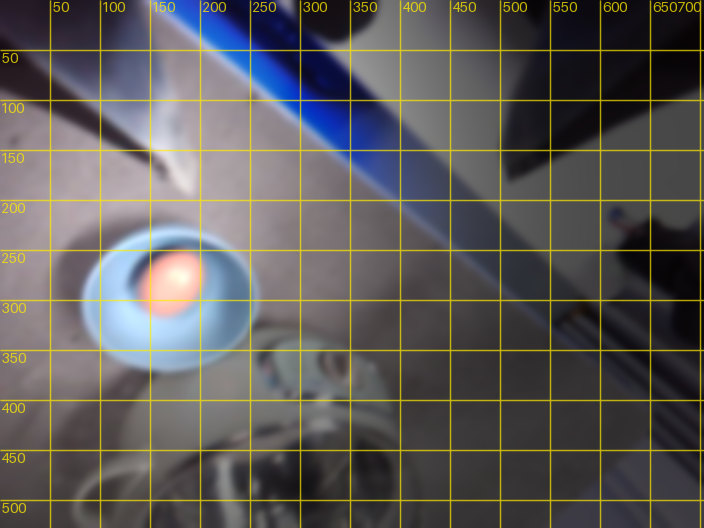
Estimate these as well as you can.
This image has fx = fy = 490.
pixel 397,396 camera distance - 21.7 inches
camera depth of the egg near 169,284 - 14.6 inches
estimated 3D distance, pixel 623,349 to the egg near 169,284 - 59.9 inches
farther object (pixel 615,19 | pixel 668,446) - Pixel 668,446
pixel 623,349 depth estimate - 59.5 inches
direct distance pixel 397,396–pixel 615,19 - 19.9 inches
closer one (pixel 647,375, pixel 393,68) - Pixel 393,68
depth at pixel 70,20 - 3.4 inches
